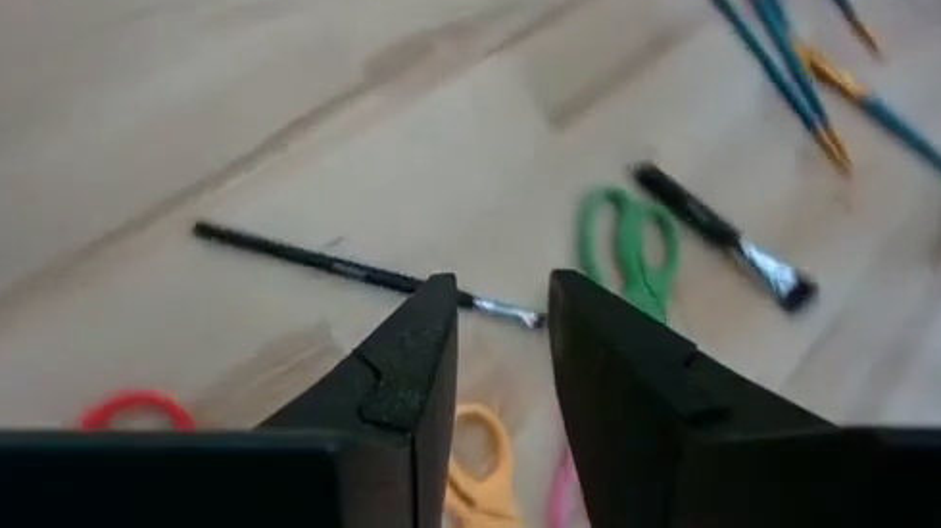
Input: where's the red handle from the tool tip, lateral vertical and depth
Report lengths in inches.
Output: 4.1in to the left; 2.8in down; 2.1in forward
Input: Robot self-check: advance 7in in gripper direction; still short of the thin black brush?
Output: no
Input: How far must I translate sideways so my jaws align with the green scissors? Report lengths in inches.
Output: 2.8in to the right
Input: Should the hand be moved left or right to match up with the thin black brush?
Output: left
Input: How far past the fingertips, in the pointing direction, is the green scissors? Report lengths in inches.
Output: 6.2in
